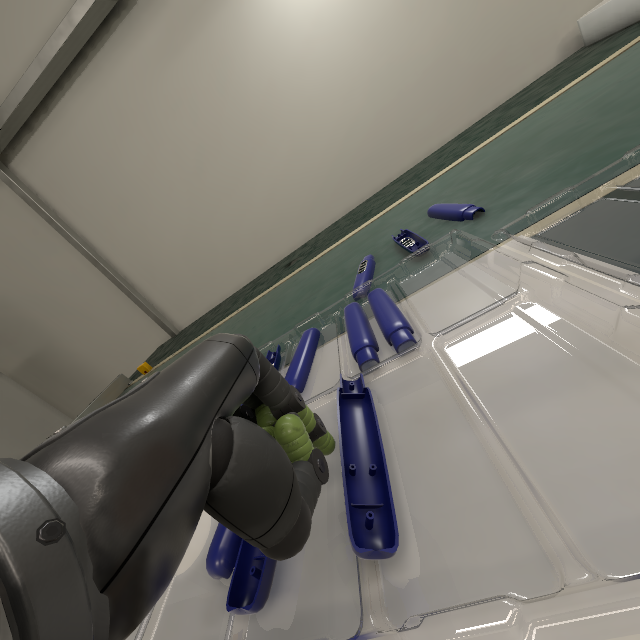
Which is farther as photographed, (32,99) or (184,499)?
(32,99)

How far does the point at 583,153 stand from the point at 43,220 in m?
1.513

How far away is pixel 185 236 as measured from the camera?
105.4cm

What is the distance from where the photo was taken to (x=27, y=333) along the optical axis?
126.7 centimetres

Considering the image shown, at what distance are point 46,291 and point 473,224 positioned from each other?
1561mm

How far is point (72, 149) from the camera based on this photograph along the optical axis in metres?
0.927

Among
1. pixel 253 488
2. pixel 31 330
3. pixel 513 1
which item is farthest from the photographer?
pixel 31 330

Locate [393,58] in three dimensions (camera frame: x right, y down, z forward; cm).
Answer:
(21.2, -75.3, 80.8)

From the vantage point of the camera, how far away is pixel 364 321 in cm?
29.8

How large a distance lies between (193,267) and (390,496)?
114.4 cm

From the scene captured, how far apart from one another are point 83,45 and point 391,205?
988mm

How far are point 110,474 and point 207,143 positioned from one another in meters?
1.095

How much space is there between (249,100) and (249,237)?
0.413 metres

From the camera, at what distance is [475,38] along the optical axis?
0.785m

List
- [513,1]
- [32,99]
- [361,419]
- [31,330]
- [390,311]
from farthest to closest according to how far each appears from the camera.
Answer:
[31,330] → [32,99] → [513,1] → [390,311] → [361,419]

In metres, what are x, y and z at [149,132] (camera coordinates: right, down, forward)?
(-0.548, -0.602, 0.902)

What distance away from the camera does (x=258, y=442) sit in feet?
0.308

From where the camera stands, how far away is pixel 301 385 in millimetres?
286

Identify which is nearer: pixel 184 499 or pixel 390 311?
pixel 184 499

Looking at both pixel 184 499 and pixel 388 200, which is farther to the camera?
pixel 388 200

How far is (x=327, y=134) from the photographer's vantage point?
896 millimetres

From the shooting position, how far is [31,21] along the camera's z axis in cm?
78.4

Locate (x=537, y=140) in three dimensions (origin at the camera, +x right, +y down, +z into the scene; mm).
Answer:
(346, -286, 447)
